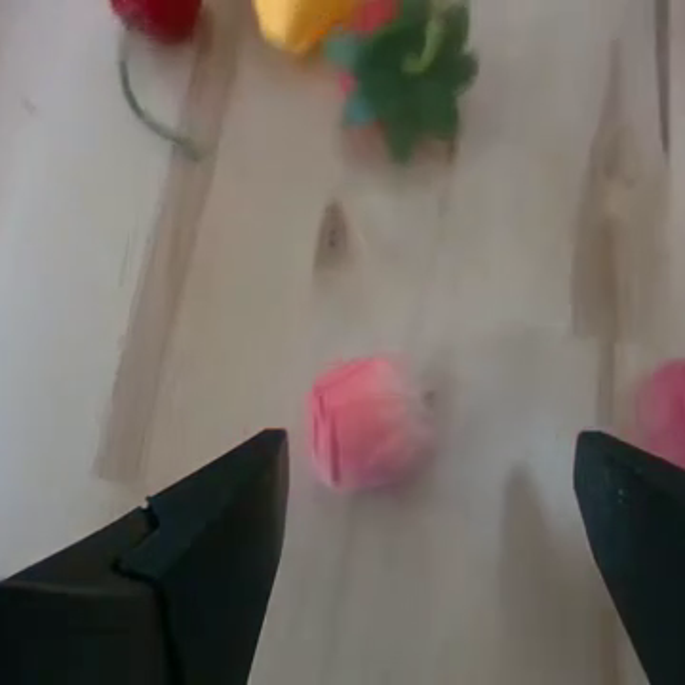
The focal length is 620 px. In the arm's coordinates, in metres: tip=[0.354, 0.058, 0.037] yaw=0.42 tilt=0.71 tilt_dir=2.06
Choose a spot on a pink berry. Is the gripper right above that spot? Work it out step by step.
Pink berry: at (371, 423)
Going straight down, the gripper lands at: (432, 484)
Gap right in the image ~ -0.012 m
Gap up in the image ~ 0.008 m
Image right, in the arm's axes = (cos(yaw), sin(yaw)) = (cos(0.42), sin(0.42)) = (0.913, 0.408)
Image up, in the arm's axes = (-sin(yaw), cos(yaw)) = (-0.408, 0.913)
Move = gap right * image right + gap up * image up = -0.012 * (0.913, 0.408) + 0.008 * (-0.408, 0.913) = (-0.014, 0.002) m
Goal = tip + move = (0.354, 0.058) + (-0.014, 0.002) = (0.340, 0.060) m
Length of the move = sqrt((-0.014)**2 + 0.002**2) = 0.014 m
Lined up (within 0.02 m)? 0.014 < 0.02, so yes
